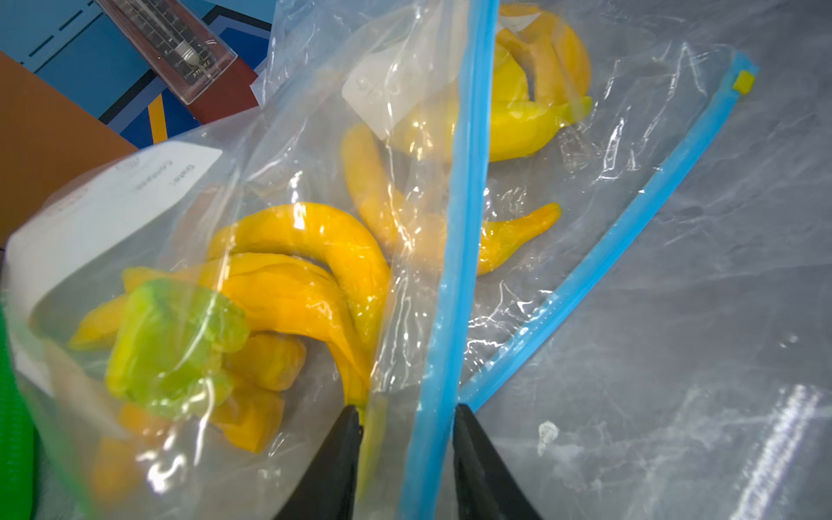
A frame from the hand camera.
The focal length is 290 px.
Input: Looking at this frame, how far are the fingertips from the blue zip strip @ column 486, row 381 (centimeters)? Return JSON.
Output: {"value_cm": 6.9}
